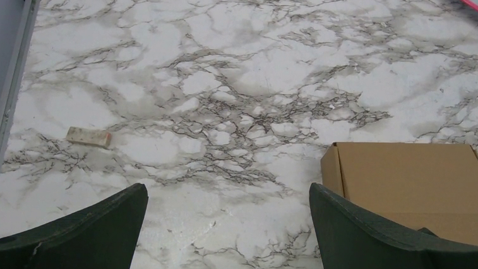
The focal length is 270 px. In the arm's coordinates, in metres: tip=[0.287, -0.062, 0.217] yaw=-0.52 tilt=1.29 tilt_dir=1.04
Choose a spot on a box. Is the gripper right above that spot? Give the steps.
Box: at (417, 182)
Where the gripper would land: (227, 237)
Gap right in the image ≈ 0.211 m
Gap up in the image ≈ 0.050 m
Image right, in the arm's axes = (cos(yaw), sin(yaw)) = (cos(-0.52), sin(-0.52)) = (0.868, -0.497)
Image up, in the arm's axes = (-sin(yaw), cos(yaw)) = (0.497, 0.868)
Move = gap right × image right + gap up × image up = 0.211 × (0.868, -0.497) + 0.050 × (0.497, 0.868) = (0.208, -0.061) m
Target = tip + move = (0.287, -0.062) + (0.208, -0.061) = (0.495, -0.123) m
Distance to move = √(0.208² + (-0.061)²) = 0.217 m
Lined up (within 0.02 m)? 0.217 ≥ 0.02, so no
